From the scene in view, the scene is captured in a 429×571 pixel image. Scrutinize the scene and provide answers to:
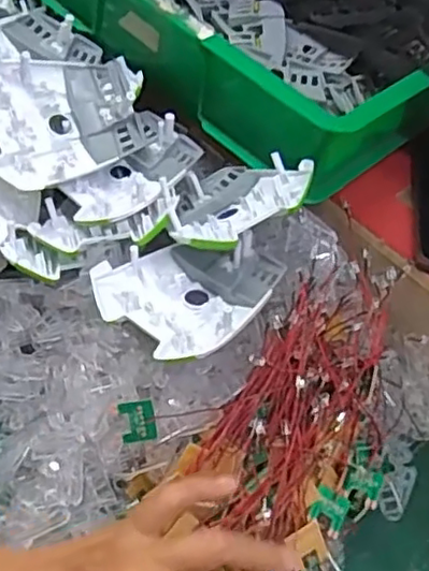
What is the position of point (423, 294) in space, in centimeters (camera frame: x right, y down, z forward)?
(14.8, 0.7, 48.4)

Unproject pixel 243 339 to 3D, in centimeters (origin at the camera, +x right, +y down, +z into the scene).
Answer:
(1.9, 3.5, 43.6)

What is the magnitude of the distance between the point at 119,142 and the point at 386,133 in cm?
21.0

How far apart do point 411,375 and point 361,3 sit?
1.024ft

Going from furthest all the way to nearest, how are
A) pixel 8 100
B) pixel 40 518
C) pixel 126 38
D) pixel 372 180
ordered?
pixel 126 38
pixel 372 180
pixel 8 100
pixel 40 518

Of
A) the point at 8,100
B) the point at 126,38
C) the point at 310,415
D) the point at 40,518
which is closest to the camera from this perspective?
the point at 40,518

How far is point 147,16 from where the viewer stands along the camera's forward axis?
50.3 cm

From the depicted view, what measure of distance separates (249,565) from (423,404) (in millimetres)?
226

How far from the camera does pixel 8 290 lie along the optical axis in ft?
1.50

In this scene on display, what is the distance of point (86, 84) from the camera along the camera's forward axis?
49.6 centimetres

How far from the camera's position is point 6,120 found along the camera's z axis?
470mm

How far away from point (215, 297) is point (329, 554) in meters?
0.17

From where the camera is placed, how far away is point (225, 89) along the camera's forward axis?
55.4 cm

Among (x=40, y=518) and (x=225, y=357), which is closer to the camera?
(x=40, y=518)

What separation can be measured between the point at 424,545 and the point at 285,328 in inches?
6.85

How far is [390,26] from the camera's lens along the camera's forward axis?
1.856ft

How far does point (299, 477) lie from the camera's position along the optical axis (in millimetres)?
406

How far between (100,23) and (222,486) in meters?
0.40

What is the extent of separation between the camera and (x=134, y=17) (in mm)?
519

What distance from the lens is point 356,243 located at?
50.3cm

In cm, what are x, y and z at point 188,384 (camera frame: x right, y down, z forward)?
(-1.6, 6.1, 41.6)

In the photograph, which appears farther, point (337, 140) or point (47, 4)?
point (47, 4)

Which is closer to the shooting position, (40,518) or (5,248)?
(40,518)
